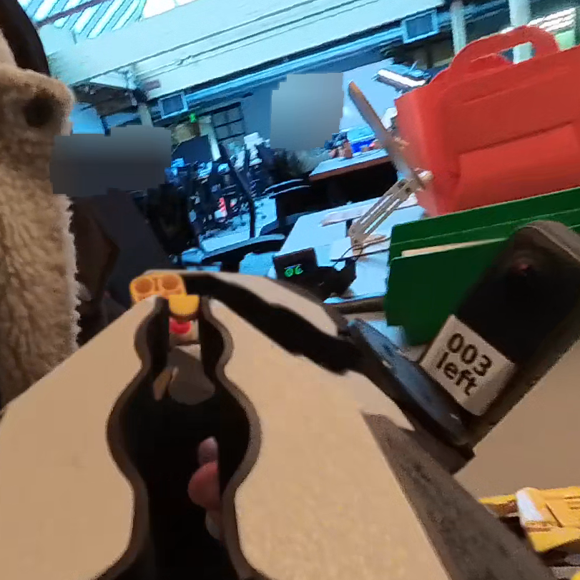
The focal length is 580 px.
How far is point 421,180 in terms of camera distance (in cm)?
111.8

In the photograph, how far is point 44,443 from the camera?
0.268 feet

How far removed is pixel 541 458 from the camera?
414mm

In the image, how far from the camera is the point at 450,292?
635mm

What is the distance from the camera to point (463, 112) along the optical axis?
113.3 cm

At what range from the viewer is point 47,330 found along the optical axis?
27.6 cm
